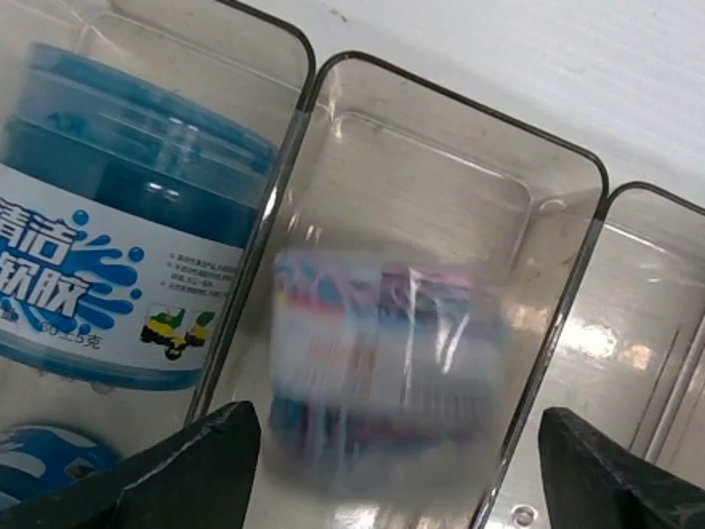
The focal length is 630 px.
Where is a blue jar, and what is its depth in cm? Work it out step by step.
Pixel: (122, 194)
Endpoints: (60, 374), (158, 89)
Span in the image = √((158 - 60)² + (374 - 89)²) = 301 px
True span ≈ 7.0 cm
Depth = focal length × true span / span in the image = 630 × 7.0 / 301 = 14.7 cm
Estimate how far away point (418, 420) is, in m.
0.17
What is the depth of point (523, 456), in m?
0.23
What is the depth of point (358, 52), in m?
0.20
